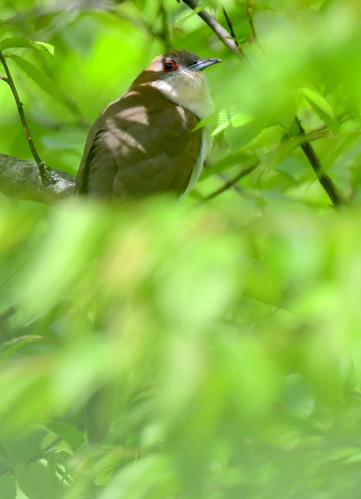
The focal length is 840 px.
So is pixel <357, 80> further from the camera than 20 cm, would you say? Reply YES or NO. YES
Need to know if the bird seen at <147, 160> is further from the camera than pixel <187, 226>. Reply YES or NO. YES
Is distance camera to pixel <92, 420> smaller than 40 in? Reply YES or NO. YES
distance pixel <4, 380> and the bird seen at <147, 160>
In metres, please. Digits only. 0.257
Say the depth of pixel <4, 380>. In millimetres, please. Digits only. 336
